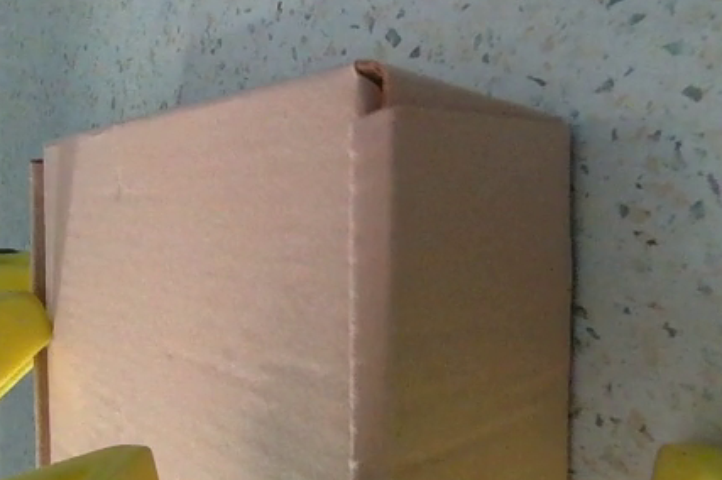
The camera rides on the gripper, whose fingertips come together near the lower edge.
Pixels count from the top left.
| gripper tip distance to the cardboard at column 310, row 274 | 0.03 m |
